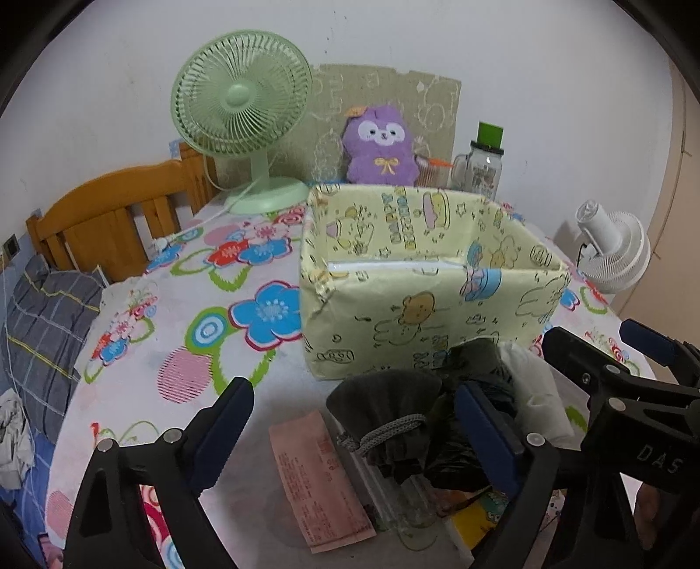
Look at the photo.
Find out if point (222, 251) is farther than 500 mm from the camera
Yes or no?
Answer: no
How far back from the lens is point (281, 182)? Roughly is fine.
Answer: Its depth is about 497 mm.
Please give distance of point (222, 251) from point (382, 352). Roughly is fine.
Answer: About 279 mm, straight-line.
